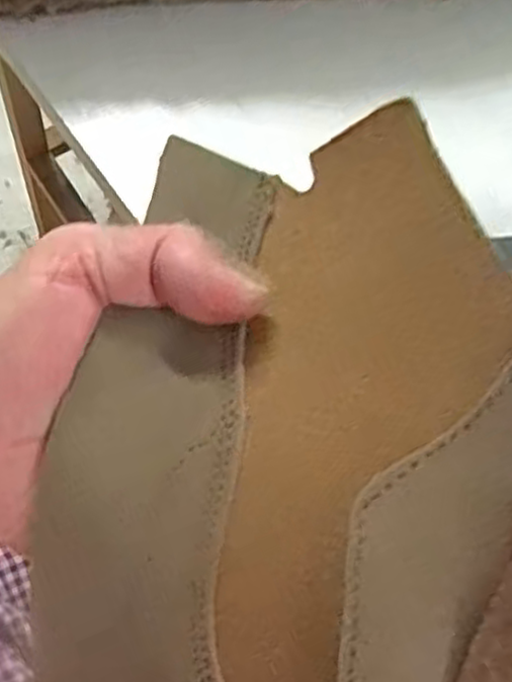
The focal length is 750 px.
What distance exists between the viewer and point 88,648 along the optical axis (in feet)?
0.622

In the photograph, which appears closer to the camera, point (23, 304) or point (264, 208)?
point (23, 304)

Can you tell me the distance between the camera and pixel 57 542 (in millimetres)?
189

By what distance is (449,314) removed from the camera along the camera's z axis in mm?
167

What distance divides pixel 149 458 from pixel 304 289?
57 millimetres

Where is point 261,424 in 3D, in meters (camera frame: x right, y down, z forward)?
(0.001, 0.020, 0.178)

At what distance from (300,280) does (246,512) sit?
60 mm

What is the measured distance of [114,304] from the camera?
0.638 feet

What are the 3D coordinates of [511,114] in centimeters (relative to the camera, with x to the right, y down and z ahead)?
(14.4, -13.0, 45.6)

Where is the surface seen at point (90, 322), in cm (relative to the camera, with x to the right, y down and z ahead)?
(-4.3, -0.5, 18.9)

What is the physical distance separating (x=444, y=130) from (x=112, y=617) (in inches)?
13.94

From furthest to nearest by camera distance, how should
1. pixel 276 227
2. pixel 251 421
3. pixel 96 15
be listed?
pixel 96 15 > pixel 276 227 > pixel 251 421

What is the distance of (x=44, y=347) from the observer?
0.183 metres

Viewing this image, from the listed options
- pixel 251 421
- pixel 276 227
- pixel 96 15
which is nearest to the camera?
pixel 251 421

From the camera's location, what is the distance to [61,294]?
0.186m

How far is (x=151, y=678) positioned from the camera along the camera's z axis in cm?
18.2

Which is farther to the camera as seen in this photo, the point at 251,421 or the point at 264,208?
the point at 264,208

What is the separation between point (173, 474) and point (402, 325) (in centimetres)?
6.3

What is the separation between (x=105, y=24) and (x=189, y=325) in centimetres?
30.1

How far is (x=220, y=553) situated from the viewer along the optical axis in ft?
0.560

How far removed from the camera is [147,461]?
0.180 m

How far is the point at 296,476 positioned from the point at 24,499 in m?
0.075
